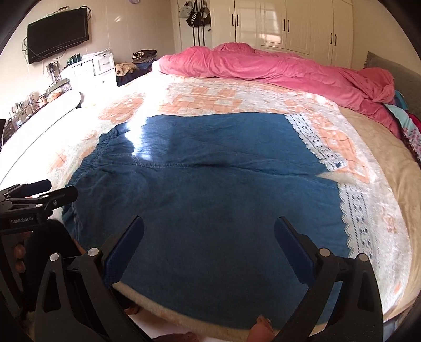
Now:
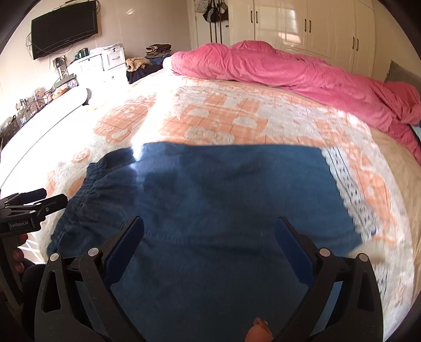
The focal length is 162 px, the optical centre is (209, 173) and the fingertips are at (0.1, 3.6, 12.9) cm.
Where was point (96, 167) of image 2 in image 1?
[108, 134]
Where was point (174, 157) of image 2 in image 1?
[170, 121]
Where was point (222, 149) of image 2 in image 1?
[206, 116]
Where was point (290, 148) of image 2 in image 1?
[258, 114]
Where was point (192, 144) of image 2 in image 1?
[183, 116]
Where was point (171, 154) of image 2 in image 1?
[168, 120]
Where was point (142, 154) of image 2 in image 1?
[146, 121]
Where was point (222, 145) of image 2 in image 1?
[206, 115]
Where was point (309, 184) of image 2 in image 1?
[274, 134]
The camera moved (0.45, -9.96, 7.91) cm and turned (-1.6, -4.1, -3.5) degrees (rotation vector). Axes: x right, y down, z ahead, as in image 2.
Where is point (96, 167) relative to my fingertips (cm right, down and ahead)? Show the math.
Same point in image 1: (108, 134)
Lens distortion: too large to triangulate
Estimated depth ≈ 24.5 cm
Right of the camera ≈ -20.8 cm
Down from the camera ≈ -1.1 cm
From the fingertips = (right, down, depth) - fingertips = (-20.8, -1.1, 24.5) - (0.1, 3.6, 12.9) = (-20.9, -4.7, 11.6) cm
Between the fingers? no
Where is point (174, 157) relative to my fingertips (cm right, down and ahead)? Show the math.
Same point in image 1: (170, 121)
Lens distortion: too large to triangulate
Estimated depth ≈ 25.8 cm
Right of the camera = (x - centre x) * depth / focal length = (174 - 209) * 25.8 / 162 = -5.6 cm
Down from the camera = (y - centre y) * depth / focal length = (157 - 173) * 25.8 / 162 = -2.5 cm
From the fingertips = (right, down, depth) - fingertips = (-5.6, -2.5, 25.8) - (0.1, 3.6, 12.9) = (-5.7, -6.1, 12.9) cm
Between the fingers? no
